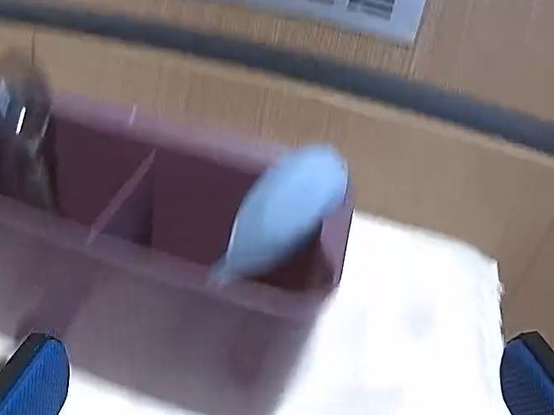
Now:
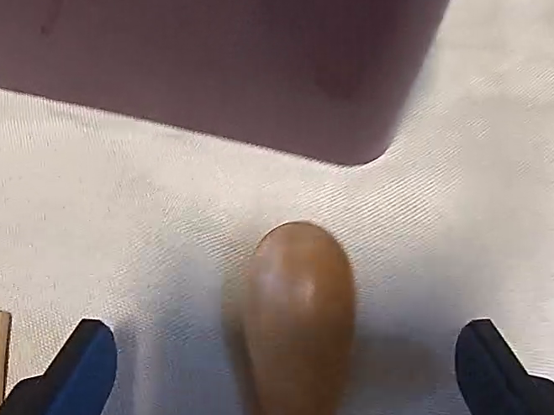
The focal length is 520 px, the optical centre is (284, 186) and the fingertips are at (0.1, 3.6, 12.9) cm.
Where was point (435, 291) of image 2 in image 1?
out of view
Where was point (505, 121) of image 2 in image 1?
[357, 404]
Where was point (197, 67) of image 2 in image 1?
[150, 364]
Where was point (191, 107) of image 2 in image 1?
[144, 382]
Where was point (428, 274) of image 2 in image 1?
out of view
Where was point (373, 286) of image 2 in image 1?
out of view
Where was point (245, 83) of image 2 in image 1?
[180, 377]
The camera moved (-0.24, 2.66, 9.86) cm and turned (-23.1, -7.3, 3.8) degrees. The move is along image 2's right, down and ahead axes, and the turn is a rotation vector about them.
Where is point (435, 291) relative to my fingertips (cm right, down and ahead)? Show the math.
Match in image 1: out of view, so can't triangulate
Depth by eye ≈ 13.7 cm
Right of the camera ≈ 4.2 cm
Down from the camera ≈ 2.9 cm
From the fingertips = (right, down, depth) - fingertips = (4.2, 2.9, 13.7) - (0.1, 3.6, 12.9) = (4.1, -0.7, 0.8) cm
Is that point where the fingertips would close? maybe
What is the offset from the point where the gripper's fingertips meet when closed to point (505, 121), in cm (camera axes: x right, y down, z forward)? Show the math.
Match in image 1: (357, 404)
Lens distortion: too large to triangulate
Depth by eye ≈ 16.7 cm
Right of the camera ≈ 7.6 cm
Down from the camera ≈ -2.2 cm
From the fingertips = (right, down, depth) - fingertips = (7.6, -2.2, 16.7) - (0.1, 3.6, 12.9) = (7.5, -5.8, 3.8) cm
Is that point where the fingertips would close? no
